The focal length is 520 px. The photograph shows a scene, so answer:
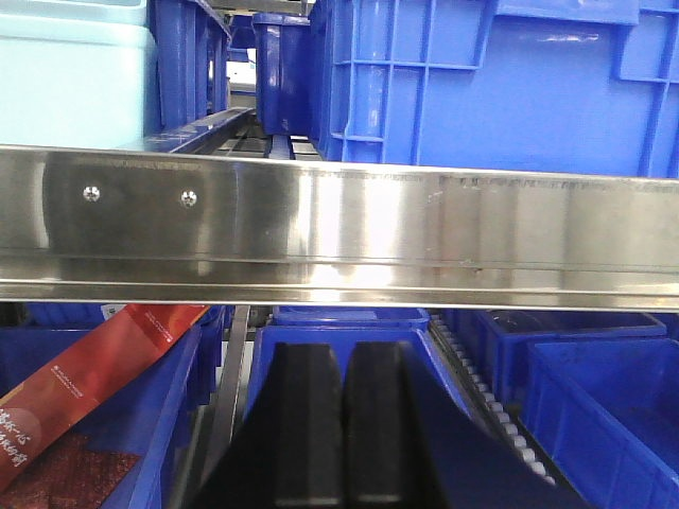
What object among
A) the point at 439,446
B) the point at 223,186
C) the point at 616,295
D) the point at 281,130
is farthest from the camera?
the point at 281,130

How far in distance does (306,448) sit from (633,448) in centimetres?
81.3

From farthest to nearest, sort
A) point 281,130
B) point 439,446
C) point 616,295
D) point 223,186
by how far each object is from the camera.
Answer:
point 281,130 → point 616,295 → point 223,186 → point 439,446

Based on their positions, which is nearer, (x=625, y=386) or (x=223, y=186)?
(x=223, y=186)

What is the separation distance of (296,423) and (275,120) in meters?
0.780

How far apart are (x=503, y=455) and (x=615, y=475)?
33.36 inches

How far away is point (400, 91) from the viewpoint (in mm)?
386

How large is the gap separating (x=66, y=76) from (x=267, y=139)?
1.521 feet

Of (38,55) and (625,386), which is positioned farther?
(625,386)

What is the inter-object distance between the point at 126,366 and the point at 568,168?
748 millimetres

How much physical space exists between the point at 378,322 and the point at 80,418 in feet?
1.654

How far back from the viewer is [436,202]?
1.116 ft

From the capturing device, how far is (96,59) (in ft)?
1.298

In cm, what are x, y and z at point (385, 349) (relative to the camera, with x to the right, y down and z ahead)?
(1.0, 2.3, 11.0)

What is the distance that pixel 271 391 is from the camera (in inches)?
3.79

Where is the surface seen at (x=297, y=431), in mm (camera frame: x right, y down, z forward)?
(-7, 31, 85)

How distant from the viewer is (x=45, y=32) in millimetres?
377

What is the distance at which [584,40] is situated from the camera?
379mm

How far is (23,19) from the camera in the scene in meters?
0.370

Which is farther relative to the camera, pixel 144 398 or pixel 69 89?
pixel 144 398

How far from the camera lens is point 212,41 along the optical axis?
2.589 feet

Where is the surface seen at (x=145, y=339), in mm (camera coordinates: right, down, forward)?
(-317, 169, 874)

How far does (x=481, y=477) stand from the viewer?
0.068m
